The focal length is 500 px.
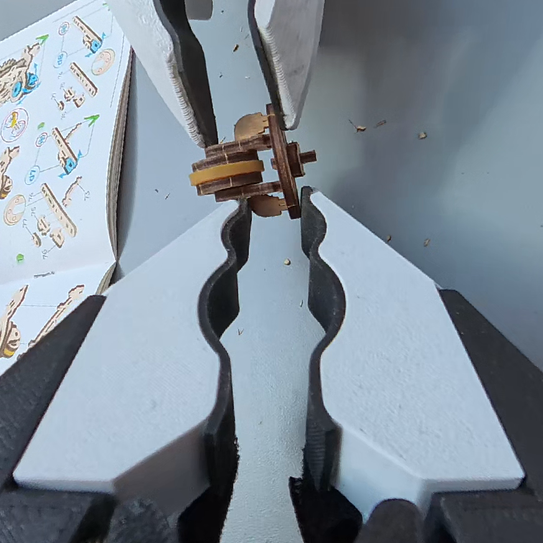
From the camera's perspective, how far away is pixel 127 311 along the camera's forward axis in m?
0.09

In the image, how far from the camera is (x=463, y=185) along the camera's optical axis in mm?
144

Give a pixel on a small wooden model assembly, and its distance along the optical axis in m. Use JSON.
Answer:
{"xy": [250, 168], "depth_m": 0.134}

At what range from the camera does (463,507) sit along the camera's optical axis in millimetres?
62

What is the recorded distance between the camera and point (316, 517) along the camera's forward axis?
0.471 ft

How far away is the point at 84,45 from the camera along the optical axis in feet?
0.82

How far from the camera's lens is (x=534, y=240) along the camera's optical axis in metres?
0.13

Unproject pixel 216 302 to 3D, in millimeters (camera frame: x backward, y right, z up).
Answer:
(-100, -11, -6)

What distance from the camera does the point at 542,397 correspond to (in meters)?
0.07

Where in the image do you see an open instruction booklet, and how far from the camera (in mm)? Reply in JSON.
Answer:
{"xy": [31, 160], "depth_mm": 240}

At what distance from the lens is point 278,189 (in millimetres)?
136

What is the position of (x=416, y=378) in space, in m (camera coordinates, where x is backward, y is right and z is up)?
(-0.078, 0.023, -0.016)
